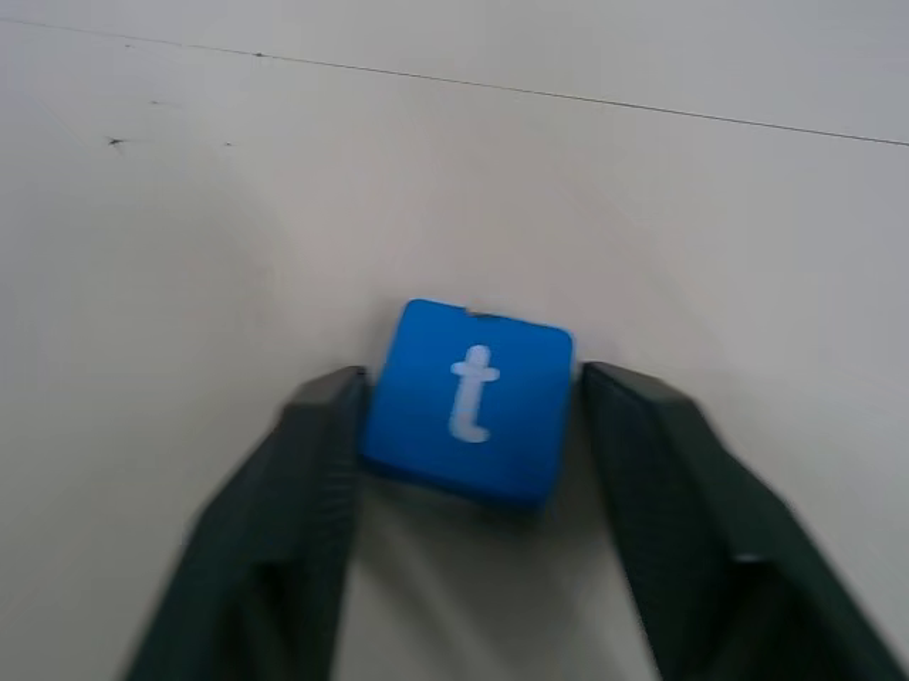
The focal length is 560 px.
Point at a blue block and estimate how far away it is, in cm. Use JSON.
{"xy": [469, 410], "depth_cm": 9.3}
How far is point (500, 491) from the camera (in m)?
0.087
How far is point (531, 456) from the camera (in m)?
0.089
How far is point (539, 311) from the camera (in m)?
0.112
